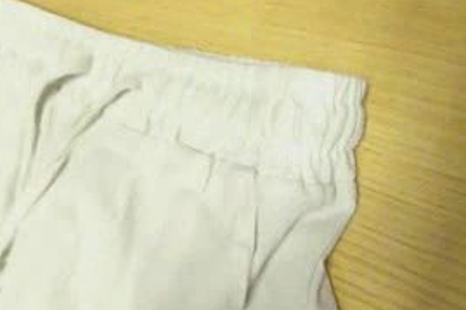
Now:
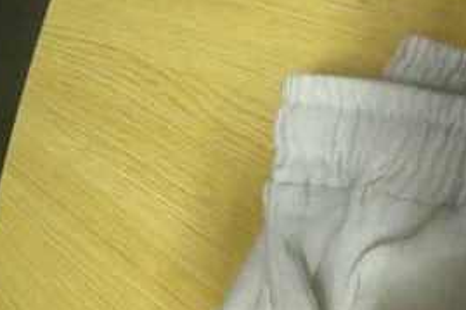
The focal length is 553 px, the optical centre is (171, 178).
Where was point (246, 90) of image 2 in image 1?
out of view
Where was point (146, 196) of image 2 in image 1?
out of view
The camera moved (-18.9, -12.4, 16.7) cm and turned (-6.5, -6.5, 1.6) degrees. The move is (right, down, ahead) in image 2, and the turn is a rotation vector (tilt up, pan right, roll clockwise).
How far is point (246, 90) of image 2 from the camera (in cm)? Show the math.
Match in image 1: out of view, so can't triangulate
Estimated depth ≈ 26.4 cm
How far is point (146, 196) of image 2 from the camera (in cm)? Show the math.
Match in image 1: out of view, so can't triangulate
Estimated depth ≈ 30.9 cm
